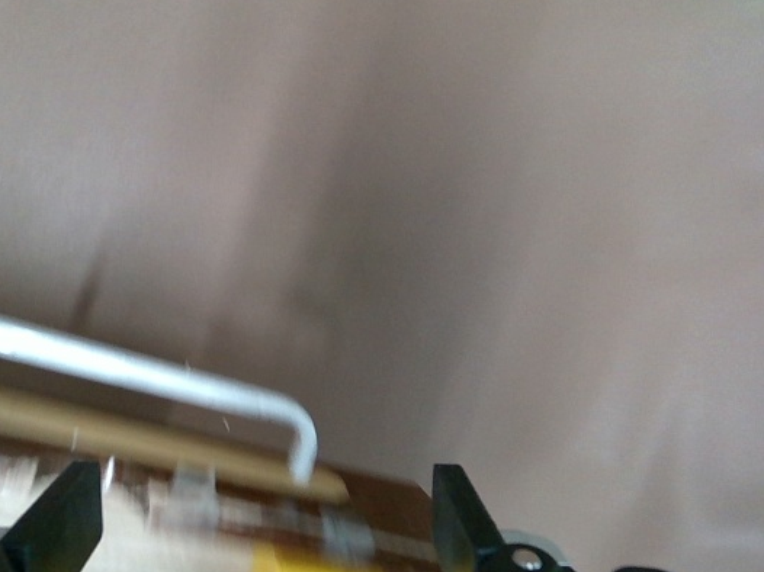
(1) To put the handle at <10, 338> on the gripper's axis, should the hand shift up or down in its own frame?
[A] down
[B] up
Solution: B
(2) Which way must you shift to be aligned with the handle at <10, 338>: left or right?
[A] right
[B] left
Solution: B
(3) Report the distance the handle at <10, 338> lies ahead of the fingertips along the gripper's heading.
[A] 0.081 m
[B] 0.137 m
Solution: A
